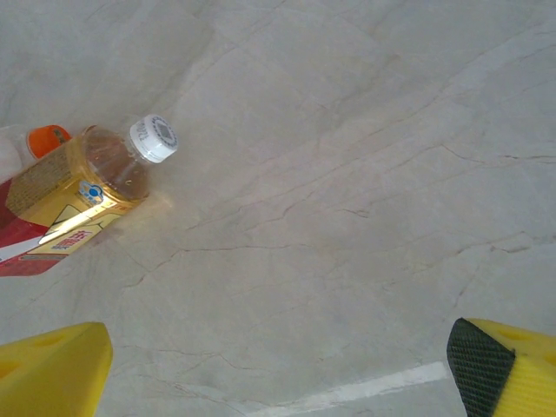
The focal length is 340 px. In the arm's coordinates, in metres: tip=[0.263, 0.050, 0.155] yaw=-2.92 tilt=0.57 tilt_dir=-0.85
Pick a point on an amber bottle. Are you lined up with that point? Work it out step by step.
Amber bottle: pixel (83, 195)
Spot straight below the gripper: (341, 268)
Gap right in the image ≈ -0.161 m
Gap up in the image ≈ 0.051 m
Image right, in the arm's axes = (cos(yaw), sin(yaw)) = (cos(-2.92), sin(-2.92)) = (-0.976, -0.220)
Image up, in the arm's axes = (-sin(yaw), cos(yaw)) = (0.220, -0.976)
Move = gap right · image right + gap up · image up = -0.161 · (-0.976, -0.220) + 0.051 · (0.220, -0.976) = (0.168, -0.014) m
Goal = tip + move = (0.263, 0.050) + (0.168, -0.014) = (0.431, 0.036) m
Length of the move = √(0.168² + (-0.014)²) = 0.169 m
Lined up (within 0.02 m)? 0.169 ≥ 0.02, so no
